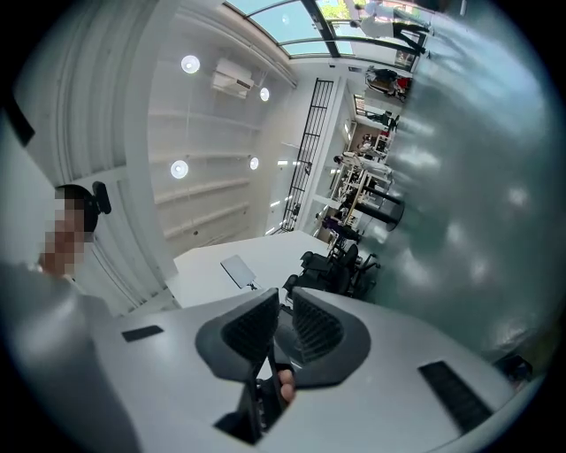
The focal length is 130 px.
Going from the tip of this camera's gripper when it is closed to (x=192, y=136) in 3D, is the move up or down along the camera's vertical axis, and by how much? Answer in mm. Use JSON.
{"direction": "up", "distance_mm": 3223}

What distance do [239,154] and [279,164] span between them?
7.036 feet

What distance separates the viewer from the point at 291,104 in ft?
16.738

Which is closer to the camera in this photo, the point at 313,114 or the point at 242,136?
the point at 313,114

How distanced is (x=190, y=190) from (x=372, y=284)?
6.489 meters

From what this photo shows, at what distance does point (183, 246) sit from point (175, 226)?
3.584ft

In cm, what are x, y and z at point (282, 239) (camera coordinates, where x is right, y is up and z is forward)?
(-2.2, -54.7, 438.0)

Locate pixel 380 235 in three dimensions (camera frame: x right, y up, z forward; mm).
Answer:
(1858, -248, 2208)

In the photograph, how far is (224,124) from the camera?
4572mm

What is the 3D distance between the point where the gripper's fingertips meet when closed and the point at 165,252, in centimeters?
202.1

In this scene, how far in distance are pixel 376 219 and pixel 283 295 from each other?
2.783 meters

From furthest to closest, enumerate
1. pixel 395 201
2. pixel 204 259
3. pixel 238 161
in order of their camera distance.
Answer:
1. pixel 238 161
2. pixel 204 259
3. pixel 395 201

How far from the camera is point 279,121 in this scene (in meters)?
5.689

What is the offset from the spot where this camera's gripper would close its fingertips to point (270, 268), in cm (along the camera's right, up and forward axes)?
(-30.2, -103.3, 295.2)

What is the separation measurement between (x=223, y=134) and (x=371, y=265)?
6646 millimetres

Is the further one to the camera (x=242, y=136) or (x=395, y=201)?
(x=242, y=136)

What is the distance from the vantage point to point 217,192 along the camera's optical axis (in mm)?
6137

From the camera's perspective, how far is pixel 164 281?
146.5 centimetres

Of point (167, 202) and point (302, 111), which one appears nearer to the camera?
point (167, 202)

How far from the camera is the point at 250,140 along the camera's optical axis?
6.133 meters

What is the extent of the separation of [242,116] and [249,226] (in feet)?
21.206

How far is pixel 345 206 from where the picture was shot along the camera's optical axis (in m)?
2.180

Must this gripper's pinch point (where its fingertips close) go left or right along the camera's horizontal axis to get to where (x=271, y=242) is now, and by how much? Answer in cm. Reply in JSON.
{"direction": "left", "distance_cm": 37.1}

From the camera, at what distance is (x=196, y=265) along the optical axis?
269.1cm

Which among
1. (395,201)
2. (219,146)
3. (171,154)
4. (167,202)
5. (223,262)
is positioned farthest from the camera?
(219,146)

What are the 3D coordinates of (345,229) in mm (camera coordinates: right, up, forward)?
(1846, -202, 3747)

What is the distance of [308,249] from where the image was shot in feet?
13.202
